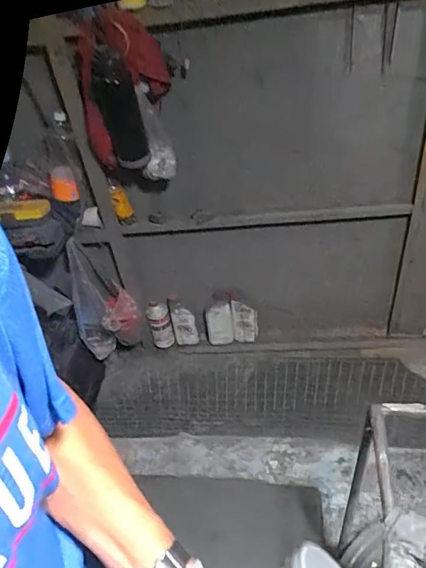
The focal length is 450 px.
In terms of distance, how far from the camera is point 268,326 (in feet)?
5.433

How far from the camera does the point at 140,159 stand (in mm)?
1111

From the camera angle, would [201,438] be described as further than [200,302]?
No

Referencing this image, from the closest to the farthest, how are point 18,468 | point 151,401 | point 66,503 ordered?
point 18,468, point 66,503, point 151,401

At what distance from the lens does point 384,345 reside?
1602 mm

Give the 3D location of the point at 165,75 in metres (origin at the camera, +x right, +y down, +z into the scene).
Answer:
(-0.115, -0.509, 1.094)

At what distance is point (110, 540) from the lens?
15.30 inches

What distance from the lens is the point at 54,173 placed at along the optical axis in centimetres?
127.3

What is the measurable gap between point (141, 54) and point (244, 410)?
3.610 feet

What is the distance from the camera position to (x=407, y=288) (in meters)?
1.512

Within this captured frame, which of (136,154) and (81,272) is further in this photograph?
(81,272)

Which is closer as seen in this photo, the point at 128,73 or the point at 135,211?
the point at 128,73

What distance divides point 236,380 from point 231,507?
1.404 feet

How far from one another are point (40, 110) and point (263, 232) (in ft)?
2.458

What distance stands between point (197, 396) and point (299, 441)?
377 millimetres

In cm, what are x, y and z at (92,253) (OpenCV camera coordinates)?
(-38.8, -9.8, 143.6)

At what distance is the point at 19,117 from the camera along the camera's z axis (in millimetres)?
1200

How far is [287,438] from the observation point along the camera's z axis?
1.415 m

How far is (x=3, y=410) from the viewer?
25.2 centimetres

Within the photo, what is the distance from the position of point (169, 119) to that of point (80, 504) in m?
1.120

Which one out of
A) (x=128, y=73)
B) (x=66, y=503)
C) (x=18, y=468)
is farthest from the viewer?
(x=128, y=73)

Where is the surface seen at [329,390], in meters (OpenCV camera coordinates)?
(0.396, 0.362, 1.528)

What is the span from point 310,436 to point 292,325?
0.403 m
